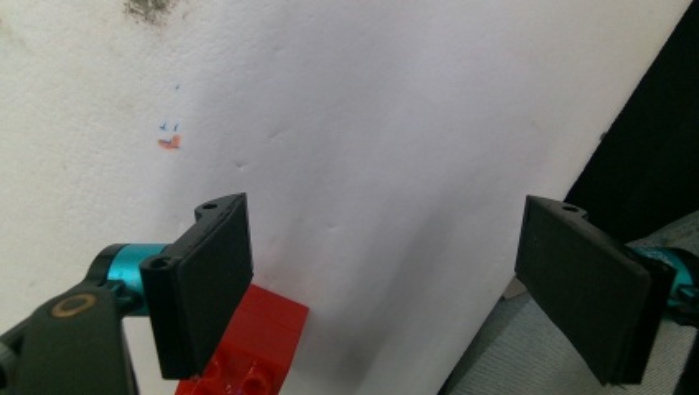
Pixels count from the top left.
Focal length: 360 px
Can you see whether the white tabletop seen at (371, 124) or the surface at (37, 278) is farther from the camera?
The surface at (37, 278) sits farther back.
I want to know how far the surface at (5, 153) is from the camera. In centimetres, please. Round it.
Roughly 15 cm.
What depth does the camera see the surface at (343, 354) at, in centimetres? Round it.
Around 15 cm.
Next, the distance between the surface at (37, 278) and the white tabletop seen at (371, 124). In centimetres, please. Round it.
Somewhere around 16 cm.
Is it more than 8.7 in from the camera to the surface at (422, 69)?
No.
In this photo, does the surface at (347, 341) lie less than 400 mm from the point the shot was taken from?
Yes.
